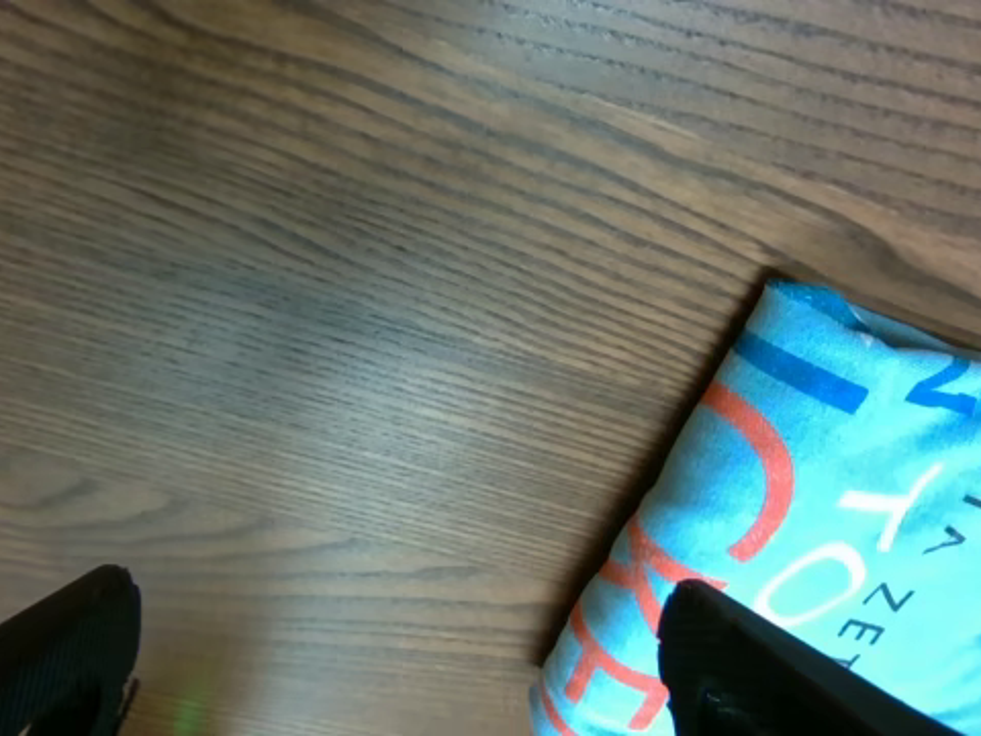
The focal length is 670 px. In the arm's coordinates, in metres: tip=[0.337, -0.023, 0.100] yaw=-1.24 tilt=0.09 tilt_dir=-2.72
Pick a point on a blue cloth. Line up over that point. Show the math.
Blue cloth: at (849, 499)
Spot straight below the gripper: (399, 291)
Gap right in the image ≈ 0.130 m
Gap up in the image ≈ -0.050 m
Image right, in the arm's axes = (cos(yaw), sin(yaw)) = (cos(-1.24), sin(-1.24)) = (0.325, -0.946)
Image up, in the arm's axes = (-sin(yaw), cos(yaw)) = (0.946, 0.325)
Move = gap right * image right + gap up * image up = 0.130 * (0.325, -0.946) + (-0.050) * (0.946, 0.325) = (-0.005, -0.139) m
New position = tip + move = (0.337, -0.023) + (-0.005, -0.139) = (0.332, -0.162) m
Length of the move = sqrt((-0.005)^2 + (-0.139)^2) = 0.139 m
Lined up before moving (within 0.02 m)? 0.139 >= 0.02, so no
